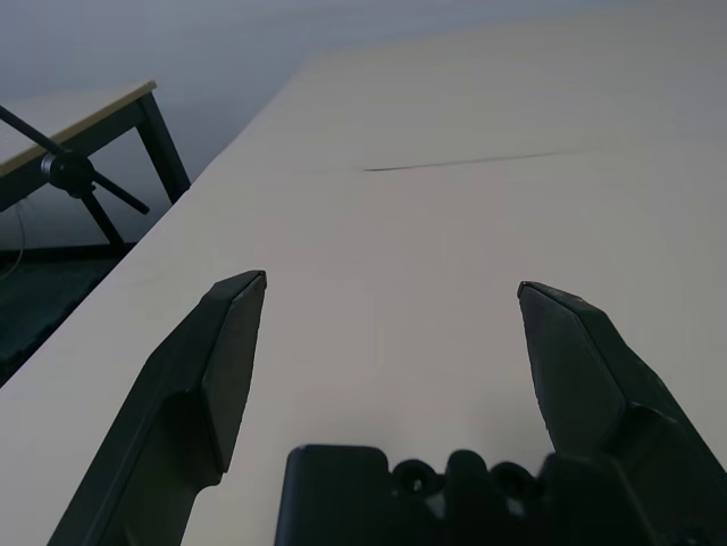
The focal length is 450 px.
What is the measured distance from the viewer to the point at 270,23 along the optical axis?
1.203 m

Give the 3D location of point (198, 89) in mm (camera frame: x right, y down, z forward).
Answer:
(-510, -572, 1370)

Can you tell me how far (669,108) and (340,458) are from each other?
16.87 inches

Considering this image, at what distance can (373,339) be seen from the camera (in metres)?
0.232

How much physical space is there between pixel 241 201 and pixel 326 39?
977mm

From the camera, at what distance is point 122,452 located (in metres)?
0.067

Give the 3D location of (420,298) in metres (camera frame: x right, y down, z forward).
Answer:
(0.032, 0.013, 0.250)

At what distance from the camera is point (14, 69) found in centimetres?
140.4

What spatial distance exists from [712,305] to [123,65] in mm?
1590

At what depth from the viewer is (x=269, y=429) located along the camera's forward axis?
201 mm

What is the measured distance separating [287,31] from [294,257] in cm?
111.8

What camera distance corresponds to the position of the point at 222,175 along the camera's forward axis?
0.471 meters

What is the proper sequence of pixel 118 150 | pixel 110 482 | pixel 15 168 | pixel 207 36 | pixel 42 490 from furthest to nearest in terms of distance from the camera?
pixel 118 150, pixel 207 36, pixel 15 168, pixel 42 490, pixel 110 482

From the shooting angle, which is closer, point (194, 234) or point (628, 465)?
point (628, 465)

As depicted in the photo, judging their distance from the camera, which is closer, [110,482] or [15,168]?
[110,482]

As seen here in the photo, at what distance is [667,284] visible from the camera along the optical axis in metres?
0.219

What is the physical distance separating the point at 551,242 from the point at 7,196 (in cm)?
77.0

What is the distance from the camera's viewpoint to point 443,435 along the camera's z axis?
0.593 ft

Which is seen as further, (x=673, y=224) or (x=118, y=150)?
(x=118, y=150)

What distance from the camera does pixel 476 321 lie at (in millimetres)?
227

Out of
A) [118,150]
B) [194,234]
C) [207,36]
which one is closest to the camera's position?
[194,234]

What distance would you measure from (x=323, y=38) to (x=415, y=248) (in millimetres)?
1112

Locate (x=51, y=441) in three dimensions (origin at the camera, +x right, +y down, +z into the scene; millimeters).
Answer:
(-156, 83, 222)
